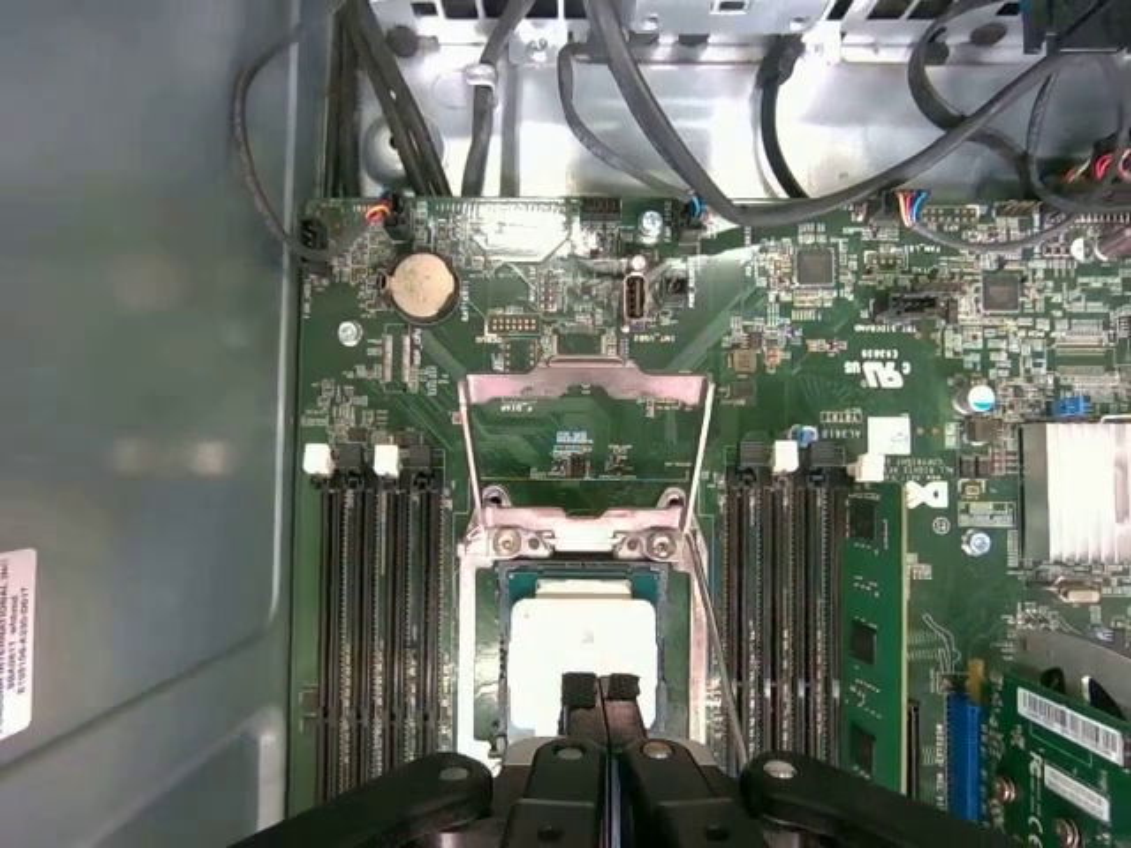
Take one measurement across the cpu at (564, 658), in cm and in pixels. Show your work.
Physical size ~ 4.5 cm
Endpoints: (506, 658), (658, 658)
Apparent size = 658 - 506 = 152 px
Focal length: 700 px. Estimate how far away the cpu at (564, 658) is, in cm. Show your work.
Depth = focal length * physical size / apparent size = 700 * 4.5 / 152 = 20.7 cm
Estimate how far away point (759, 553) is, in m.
0.213
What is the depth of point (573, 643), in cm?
20.6
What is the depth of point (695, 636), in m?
0.213
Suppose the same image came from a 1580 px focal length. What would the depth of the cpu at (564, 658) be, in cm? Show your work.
Depth = focal length * physical size / apparent size = 1580 * 4.5 / 152 = 46.8 cm
